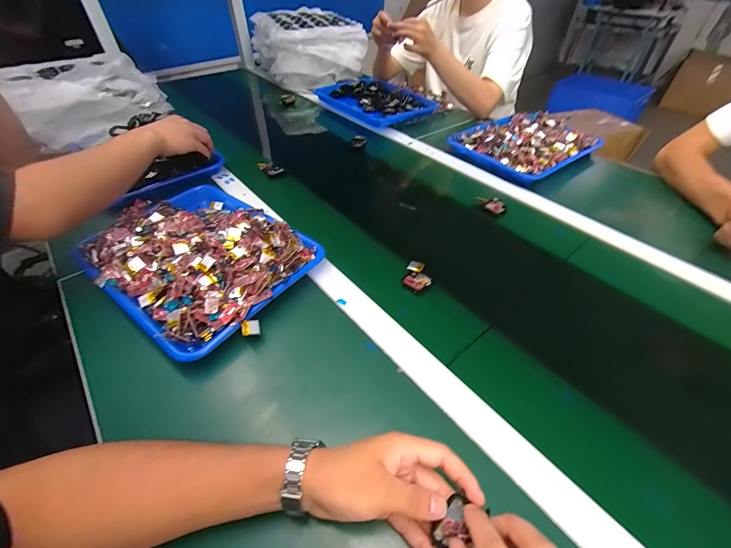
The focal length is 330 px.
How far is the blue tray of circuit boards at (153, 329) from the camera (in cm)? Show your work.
Edge pixels: (165, 353), (308, 236)
Real size ≈ 28.3 cm
Apparent size = √((308 - 165)² + (353 - 236)²) = 185 px
Depth = focal length · real size / apparent size = 330 · 28.3 / 185 = 50.5 cm
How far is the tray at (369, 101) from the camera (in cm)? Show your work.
Edge pixels: (314, 91), (439, 106)
Real size ≈ 37.3 cm
Apparent size = √((439 - 314)² + (106 - 91)²) = 126 px
Depth = focal length · real size / apparent size = 330 · 37.3 / 126 = 97.7 cm
